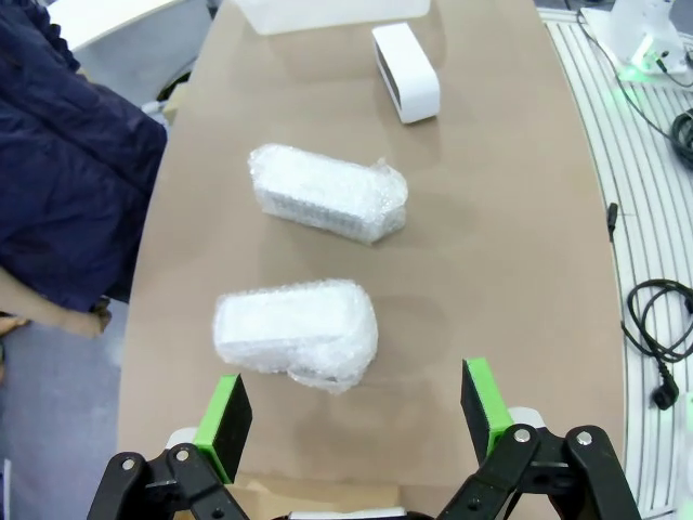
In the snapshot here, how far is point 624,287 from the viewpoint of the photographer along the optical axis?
1.597 feet

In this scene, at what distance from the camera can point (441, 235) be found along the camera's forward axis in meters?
0.423

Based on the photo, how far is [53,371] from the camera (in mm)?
1579

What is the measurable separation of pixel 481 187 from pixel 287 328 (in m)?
0.270

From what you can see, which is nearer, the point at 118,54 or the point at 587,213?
the point at 587,213

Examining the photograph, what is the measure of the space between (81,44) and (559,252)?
119.4 cm

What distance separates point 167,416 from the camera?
16.33 inches

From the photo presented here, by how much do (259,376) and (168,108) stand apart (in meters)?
1.528

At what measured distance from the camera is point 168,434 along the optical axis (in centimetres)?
40.8

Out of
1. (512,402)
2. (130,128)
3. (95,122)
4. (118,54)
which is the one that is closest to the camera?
(512,402)

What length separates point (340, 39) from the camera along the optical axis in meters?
0.547

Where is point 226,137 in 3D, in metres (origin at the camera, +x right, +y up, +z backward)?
(-0.175, 0.185, -0.524)

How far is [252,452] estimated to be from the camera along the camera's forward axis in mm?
386

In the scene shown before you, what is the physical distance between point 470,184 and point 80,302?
25.98 inches

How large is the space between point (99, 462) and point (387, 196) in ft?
6.053

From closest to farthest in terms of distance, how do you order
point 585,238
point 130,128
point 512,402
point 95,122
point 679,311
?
point 512,402, point 585,238, point 679,311, point 95,122, point 130,128

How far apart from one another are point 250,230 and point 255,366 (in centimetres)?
17.6

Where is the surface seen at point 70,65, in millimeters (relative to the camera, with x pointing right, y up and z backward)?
(-500, 361, -511)

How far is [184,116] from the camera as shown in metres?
0.556

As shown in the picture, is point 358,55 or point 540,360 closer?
point 540,360

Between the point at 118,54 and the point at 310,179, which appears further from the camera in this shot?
the point at 118,54

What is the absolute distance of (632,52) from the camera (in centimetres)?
55.6

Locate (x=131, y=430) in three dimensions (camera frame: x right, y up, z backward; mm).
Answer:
(-277, -208, -417)
